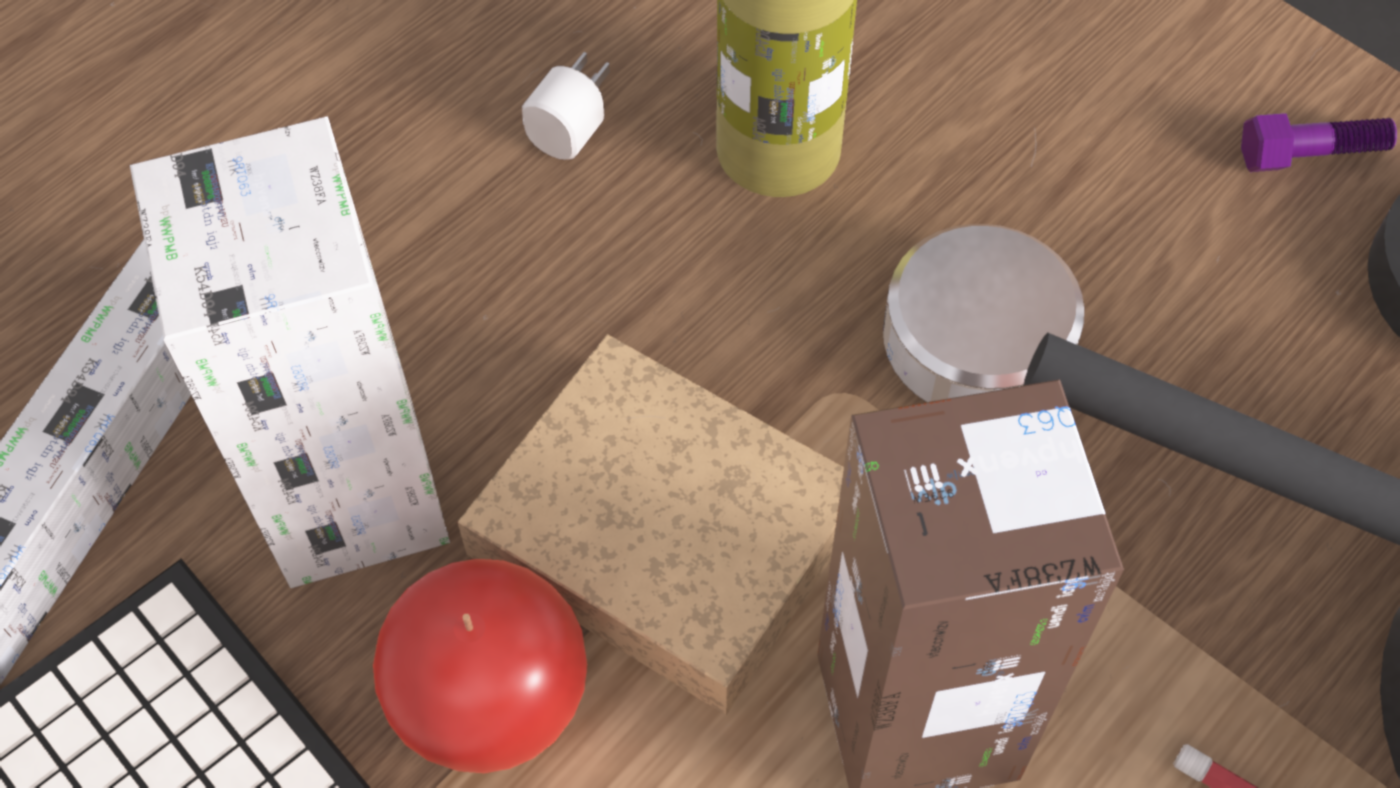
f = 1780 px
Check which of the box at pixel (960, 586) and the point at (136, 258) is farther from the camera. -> I think the point at (136, 258).
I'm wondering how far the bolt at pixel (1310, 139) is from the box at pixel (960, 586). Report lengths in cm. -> It comes to 41.5 cm.
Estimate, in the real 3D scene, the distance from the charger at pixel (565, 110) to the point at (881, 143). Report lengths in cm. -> That's roughly 15.4 cm.
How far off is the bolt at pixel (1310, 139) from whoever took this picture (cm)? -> 83.2 cm or so.
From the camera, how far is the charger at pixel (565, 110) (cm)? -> Its depth is about 82.2 cm.
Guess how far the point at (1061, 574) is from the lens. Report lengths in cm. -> Somewhere near 52.2 cm.
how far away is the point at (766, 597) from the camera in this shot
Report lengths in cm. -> It's about 70.2 cm away.
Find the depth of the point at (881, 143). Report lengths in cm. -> Approximately 85.6 cm.
